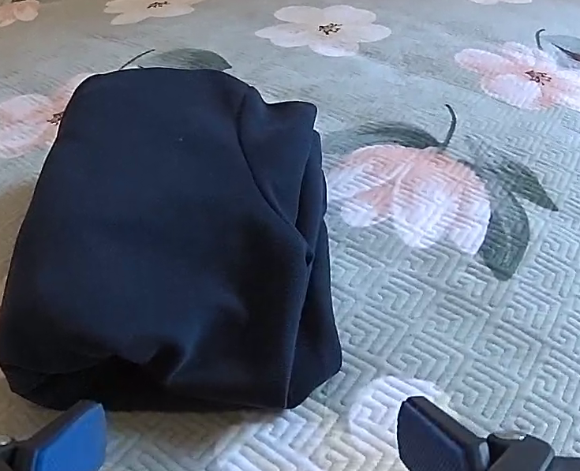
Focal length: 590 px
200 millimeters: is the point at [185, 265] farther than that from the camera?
Yes.

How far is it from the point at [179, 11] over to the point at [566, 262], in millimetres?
Just about 761 millimeters.

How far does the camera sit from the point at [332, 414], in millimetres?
Roughly 400 millimeters from the viewpoint.

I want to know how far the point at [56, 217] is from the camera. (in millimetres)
About 448 millimeters from the camera.

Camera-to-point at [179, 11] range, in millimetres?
About 964 millimeters.

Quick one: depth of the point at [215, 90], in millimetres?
The camera is 602 millimeters from the point at [215, 90].

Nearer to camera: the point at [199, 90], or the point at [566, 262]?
It looks like the point at [566, 262] is nearer.

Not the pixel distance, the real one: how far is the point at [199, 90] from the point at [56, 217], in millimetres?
Just about 226 millimeters.

